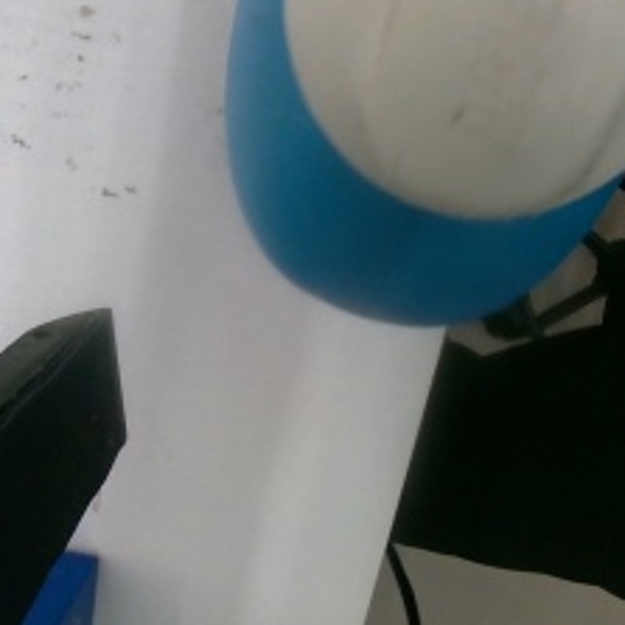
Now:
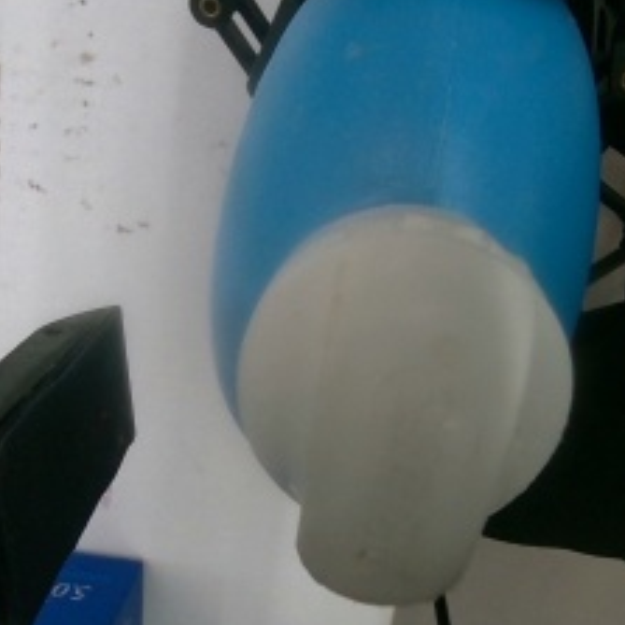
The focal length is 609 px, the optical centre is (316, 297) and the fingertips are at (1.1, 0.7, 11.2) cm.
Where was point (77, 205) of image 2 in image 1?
[61, 165]
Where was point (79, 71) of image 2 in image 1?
[77, 24]
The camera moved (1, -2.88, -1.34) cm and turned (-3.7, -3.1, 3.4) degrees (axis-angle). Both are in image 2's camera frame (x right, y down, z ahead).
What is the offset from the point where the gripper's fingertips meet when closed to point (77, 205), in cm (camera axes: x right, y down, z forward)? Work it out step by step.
Match in image 1: (61, 165)
Lens distortion: small
Without the rotation = (61, 165) rotated by (3.7, 3.1, -3.4) degrees = (87, 141)
Disparity in y = 141 - 205 = -64 px
Pixels from centre = 141 - 297 = -156 px
Depth = (focal length * move down - pixels from centre * move ahead) / disparity = (609 * (-2.88) - (-156) * (-1.34)) / (-64) = (-1753.92 - 209.04) / (-64) = -1962.96 / (-64) = 30.7 cm
Right of the camera = (x - centre x) * depth / focal length = (77 - 316) * 30.7 / 609 = -12.0 cm
Down from the camera = (y - centre y) * depth / focal length = (205 - 297) * 30.7 / 609 = -4.6 cm
From the fingertips = (right, down, depth) - fingertips = (-12.0, -4.6, 30.7) - (1.1, 0.7, 11.2) = (-13.1, -5.3, 19.5) cm
Between the fingers? no
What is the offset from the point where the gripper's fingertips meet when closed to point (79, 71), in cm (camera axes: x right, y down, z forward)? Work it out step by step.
Match in image 1: (77, 24)
Lens distortion: small
Without the rotation = (77, 24) rotated by (3.7, 3.1, -3.4) degrees = (91, -4)
Disparity in y = -4 - 71 = -75 px
Pixels from centre = -4 - 297 = -301 px
Depth = (focal length * move down - pixels from centre * move ahead) / disparity = (609 * (-2.88) - (-301) * (-1.34)) / (-75) = (-1753.92 - 403.34) / (-75) = -2157.26 / (-75) = 28.8 cm
Right of the camera = (x - centre x) * depth / focal length = (79 - 316) * 28.8 / 609 = -11.2 cm
Down from the camera = (y - centre y) * depth / focal length = (71 - 297) * 28.8 / 609 = -10.7 cm
From the fingertips = (right, down, depth) - fingertips = (-11.2, -10.7, 28.8) - (1.1, 0.7, 11.2) = (-12.3, -11.4, 17.6) cm
Between the fingers? no
